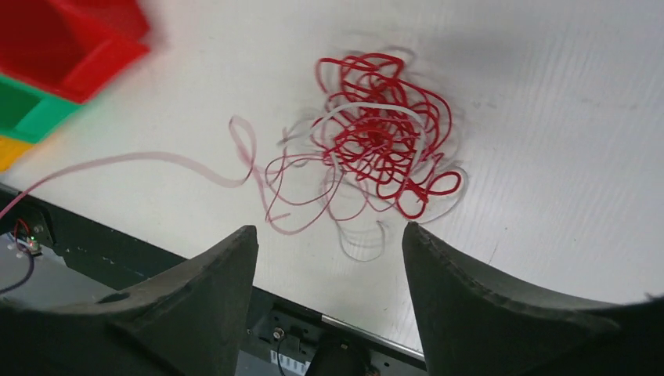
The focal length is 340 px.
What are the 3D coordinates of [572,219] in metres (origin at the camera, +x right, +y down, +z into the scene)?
(0.180, 0.024, 0.244)

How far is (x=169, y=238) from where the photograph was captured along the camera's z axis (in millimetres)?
440

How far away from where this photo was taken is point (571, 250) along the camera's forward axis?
0.830 feet

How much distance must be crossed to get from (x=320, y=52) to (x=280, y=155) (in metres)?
0.101

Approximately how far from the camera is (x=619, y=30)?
7.64 inches

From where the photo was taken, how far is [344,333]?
386mm

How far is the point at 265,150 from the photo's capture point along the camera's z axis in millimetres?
324

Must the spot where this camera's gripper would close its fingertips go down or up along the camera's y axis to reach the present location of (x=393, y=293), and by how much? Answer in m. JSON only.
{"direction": "down", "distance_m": 0.088}

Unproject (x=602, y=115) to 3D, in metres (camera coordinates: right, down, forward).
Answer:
(0.176, -0.046, 0.213)

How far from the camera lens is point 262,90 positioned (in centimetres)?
29.8

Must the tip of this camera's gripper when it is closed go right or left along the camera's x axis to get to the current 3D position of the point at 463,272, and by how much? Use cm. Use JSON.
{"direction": "right", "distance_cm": 3.7}

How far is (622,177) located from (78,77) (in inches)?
17.96

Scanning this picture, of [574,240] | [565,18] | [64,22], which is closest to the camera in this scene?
[565,18]

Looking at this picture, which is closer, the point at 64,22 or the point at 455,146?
the point at 455,146

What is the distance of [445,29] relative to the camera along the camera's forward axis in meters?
0.227

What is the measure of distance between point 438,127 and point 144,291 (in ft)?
0.748

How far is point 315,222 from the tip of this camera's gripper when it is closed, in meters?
0.189

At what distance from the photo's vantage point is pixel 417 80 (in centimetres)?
24.6

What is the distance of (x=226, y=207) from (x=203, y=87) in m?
0.130

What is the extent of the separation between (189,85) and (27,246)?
527 millimetres

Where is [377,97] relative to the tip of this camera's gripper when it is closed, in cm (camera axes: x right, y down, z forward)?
(3.9, -8.8, 11.2)

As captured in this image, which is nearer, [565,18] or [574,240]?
[565,18]

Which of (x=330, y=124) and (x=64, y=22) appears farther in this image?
(x=64, y=22)

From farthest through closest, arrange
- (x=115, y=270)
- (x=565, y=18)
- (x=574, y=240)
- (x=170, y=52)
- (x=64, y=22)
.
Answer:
(x=115, y=270)
(x=64, y=22)
(x=170, y=52)
(x=574, y=240)
(x=565, y=18)

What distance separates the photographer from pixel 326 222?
0.330 metres

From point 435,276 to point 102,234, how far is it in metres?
0.542

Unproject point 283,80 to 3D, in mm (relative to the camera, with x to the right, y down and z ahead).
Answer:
(-38, -91, 286)
